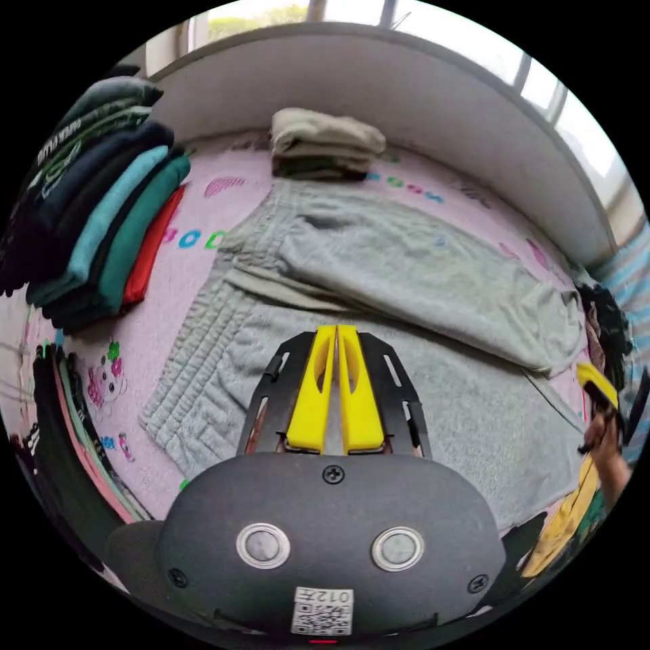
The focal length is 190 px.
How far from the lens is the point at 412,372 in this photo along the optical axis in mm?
216

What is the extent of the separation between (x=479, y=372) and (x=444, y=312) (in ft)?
0.360

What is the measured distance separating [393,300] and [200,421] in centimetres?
27.8

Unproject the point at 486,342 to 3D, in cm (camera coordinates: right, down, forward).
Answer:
(24.4, 1.9, 23.5)

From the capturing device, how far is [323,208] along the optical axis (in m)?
0.298

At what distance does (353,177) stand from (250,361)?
0.456 metres

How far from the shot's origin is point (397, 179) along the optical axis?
411mm

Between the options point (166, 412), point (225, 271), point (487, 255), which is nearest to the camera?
point (166, 412)

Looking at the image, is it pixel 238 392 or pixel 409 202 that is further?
pixel 409 202

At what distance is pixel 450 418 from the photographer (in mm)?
200

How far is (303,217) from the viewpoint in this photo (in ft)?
0.928

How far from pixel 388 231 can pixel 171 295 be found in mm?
379

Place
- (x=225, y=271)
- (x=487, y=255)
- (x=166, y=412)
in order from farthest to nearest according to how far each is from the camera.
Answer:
1. (x=487, y=255)
2. (x=225, y=271)
3. (x=166, y=412)

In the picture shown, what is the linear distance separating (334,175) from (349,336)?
43.0 centimetres

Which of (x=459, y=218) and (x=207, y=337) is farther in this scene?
(x=459, y=218)

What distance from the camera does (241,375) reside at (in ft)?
0.666

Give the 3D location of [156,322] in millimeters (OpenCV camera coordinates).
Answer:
(-256, -11, 215)

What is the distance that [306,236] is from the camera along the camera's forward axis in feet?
0.862

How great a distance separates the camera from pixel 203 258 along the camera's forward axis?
26.2 centimetres

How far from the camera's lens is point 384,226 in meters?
0.307

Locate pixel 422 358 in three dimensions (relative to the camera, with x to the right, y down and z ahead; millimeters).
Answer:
(120, 36, 225)

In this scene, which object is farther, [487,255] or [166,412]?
[487,255]

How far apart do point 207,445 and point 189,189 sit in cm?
56.9
